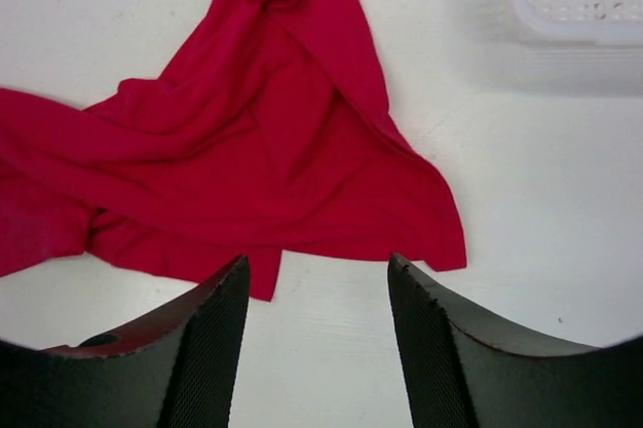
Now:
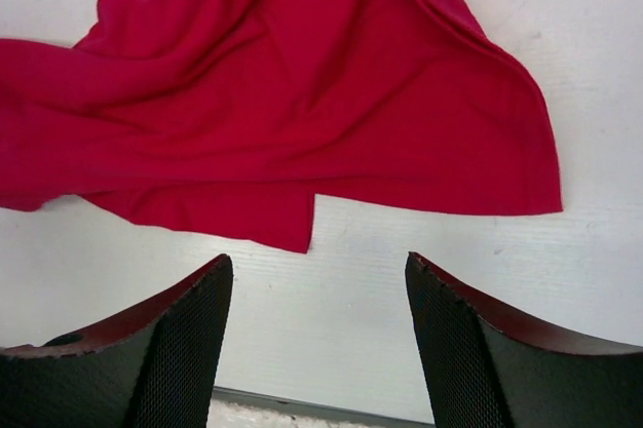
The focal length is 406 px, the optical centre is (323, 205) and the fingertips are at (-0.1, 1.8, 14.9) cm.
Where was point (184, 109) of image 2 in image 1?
[182, 175]
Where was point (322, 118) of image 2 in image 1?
[294, 195]
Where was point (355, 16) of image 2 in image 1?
[322, 125]
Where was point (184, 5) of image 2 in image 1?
[197, 100]
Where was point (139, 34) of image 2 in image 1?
[155, 114]
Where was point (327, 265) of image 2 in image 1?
[278, 317]
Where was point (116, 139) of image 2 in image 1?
[117, 193]
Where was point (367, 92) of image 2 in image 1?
[327, 179]
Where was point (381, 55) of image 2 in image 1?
[338, 154]
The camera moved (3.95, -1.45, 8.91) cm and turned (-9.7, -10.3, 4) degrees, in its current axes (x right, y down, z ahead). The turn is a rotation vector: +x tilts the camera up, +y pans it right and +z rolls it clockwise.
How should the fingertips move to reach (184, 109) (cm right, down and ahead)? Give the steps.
In image 1: (182, 175)
Lens distortion: small
Corrected for the turn = (182, 175) rotated by (9.7, 10.3, -4) degrees = (253, 115)
Parallax in x = 253 − 184 = 69 px
Pixels from centre = 253 − 323 = -70 px
Depth = (focal length × move right − pixels from centre × move ahead) / parallax = (406 × 3.95 − (-70) × 8.91) / 69 = (1603.7 − (-623.7)) / 69 = 2227.4 / 69 = 32.3 cm
Right of the camera = (x − centre x) × depth / focal length = (184 − 323) × 32.3 / 406 = -11.1 cm
Down from the camera = (y − centre y) × depth / focal length = (109 − 205) × 32.3 / 406 = -7.6 cm
Offset = (right, down, depth) − fingertips = (-11.1, -7.6, 32.3) − (-0.1, 1.8, 14.9) = (-11.0, -9.4, 17.4) cm
Between the fingers? no
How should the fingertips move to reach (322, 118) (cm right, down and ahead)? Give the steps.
In image 1: (294, 195)
Lens distortion: small
Corrected for the turn = (294, 195) rotated by (9.7, 10.3, -4) degrees = (364, 125)
Parallax in x = 364 − 322 = 42 px
Pixels from centre = 364 − 323 = 41 px
Depth = (focal length × move right − pixels from centre × move ahead) / parallax = (406 × 3.95 − 41 × 8.91) / 42 = (1603.7 − 365.31) / 42 = 1238.39 / 42 = 29.5 cm
Right of the camera = (x − centre x) × depth / focal length = (322 − 323) × 29.5 / 406 = -0.1 cm
Down from the camera = (y − centre y) × depth / focal length = (118 − 205) × 29.5 / 406 = -6.3 cm
Offset = (right, down, depth) − fingertips = (-0.1, -6.3, 29.5) − (-0.1, 1.8, 14.9) = (0.0, -8.1, 14.6) cm
Between the fingers? no
